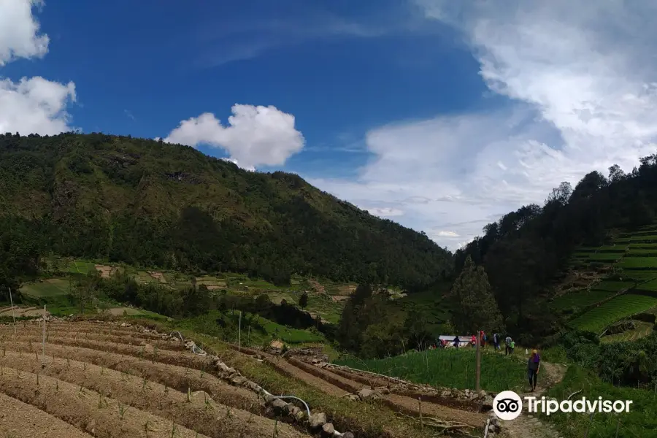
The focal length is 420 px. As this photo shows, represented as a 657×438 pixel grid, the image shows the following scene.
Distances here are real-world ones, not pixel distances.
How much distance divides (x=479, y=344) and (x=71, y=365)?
13.7 metres

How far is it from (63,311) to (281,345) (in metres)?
30.4

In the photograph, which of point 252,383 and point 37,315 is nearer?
point 252,383

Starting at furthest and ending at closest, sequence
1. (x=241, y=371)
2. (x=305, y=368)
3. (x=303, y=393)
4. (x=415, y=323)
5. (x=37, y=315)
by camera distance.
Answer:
(x=415, y=323) → (x=37, y=315) → (x=305, y=368) → (x=241, y=371) → (x=303, y=393)

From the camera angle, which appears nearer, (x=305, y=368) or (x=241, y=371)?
(x=241, y=371)

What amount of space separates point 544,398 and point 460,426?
3.55 metres

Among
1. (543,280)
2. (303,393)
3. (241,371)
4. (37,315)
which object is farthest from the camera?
(543,280)

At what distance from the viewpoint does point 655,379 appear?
15.6 meters

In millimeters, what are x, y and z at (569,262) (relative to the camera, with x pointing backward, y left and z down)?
(-74188, -43045, 7749)

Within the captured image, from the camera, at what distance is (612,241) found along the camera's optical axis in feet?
247

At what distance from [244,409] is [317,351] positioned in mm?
42337

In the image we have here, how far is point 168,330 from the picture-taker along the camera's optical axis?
25.8 m

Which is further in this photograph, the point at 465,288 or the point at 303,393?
the point at 465,288

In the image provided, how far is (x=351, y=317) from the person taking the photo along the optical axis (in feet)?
212

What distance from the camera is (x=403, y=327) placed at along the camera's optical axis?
46.6 meters

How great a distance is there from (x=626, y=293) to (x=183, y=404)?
5665 centimetres

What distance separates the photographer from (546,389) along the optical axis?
15.7 m

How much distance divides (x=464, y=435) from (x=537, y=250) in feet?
237

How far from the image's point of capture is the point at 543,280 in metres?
71.1

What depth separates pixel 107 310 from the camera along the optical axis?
174 ft

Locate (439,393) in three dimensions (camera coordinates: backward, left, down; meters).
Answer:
(-15.33, -4.08, 6.44)

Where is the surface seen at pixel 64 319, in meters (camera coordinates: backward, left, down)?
(-33.09, 21.00, 7.99)

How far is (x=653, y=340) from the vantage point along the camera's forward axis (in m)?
21.6
